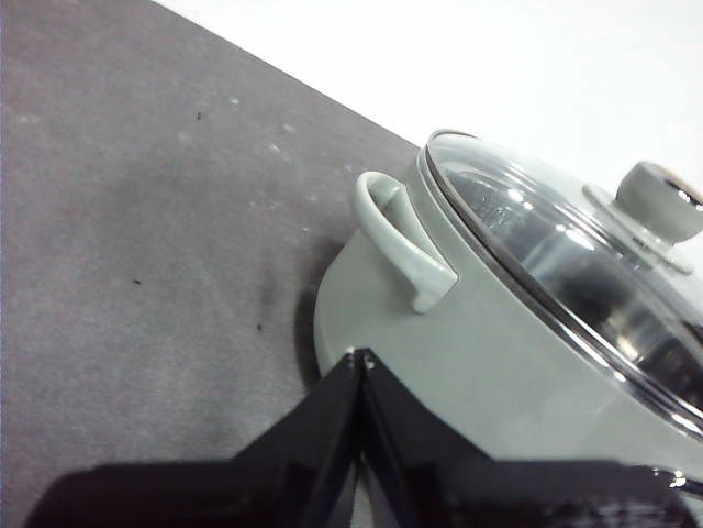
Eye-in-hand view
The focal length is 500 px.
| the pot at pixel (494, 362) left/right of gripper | right |
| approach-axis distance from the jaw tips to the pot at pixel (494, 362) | 0.056 m |
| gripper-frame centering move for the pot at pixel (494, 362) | right by 0.053 m and down by 0.033 m |
